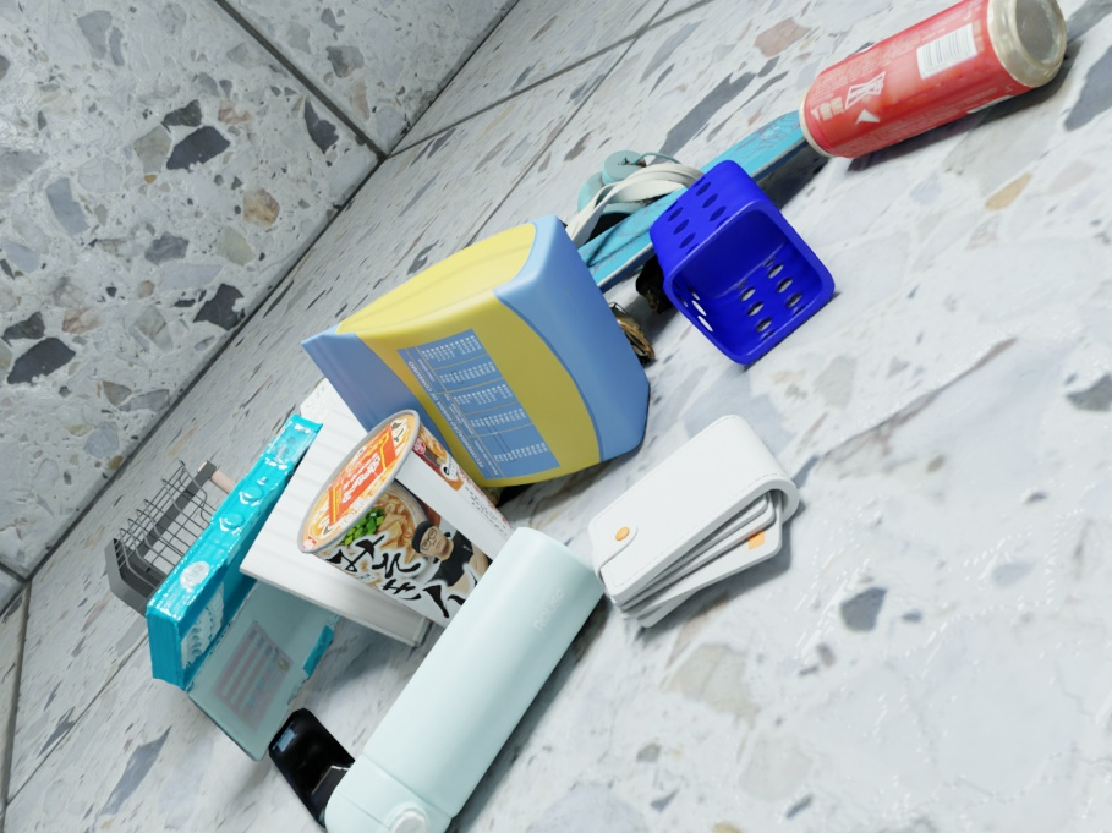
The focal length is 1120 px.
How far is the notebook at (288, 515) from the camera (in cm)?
88.3
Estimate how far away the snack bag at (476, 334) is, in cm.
80.0
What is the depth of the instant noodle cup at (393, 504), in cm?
79.2
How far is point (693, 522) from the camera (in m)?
0.596
